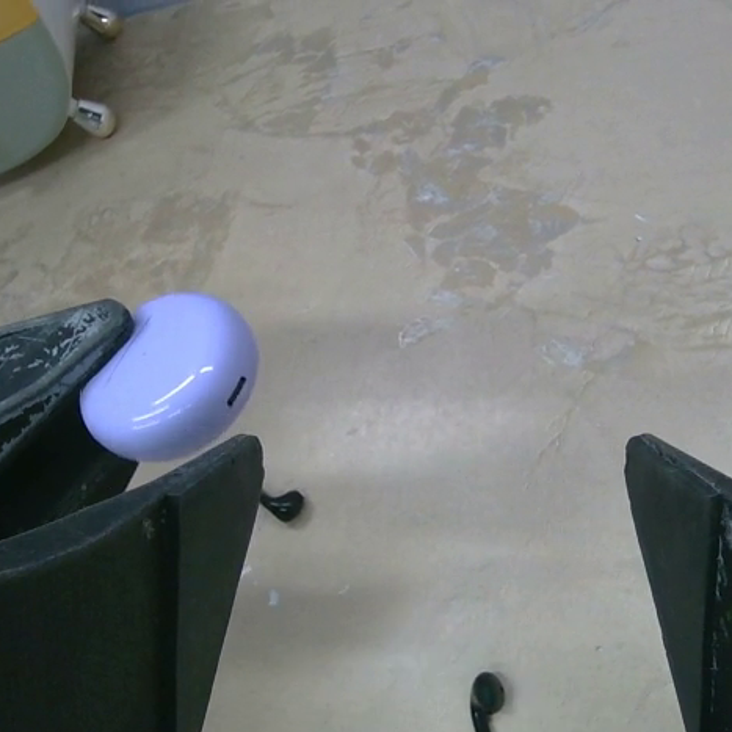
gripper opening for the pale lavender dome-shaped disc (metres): 0.035
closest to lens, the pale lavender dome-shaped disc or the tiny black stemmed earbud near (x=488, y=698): pale lavender dome-shaped disc
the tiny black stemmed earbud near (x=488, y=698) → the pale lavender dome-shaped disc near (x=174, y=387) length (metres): 0.174
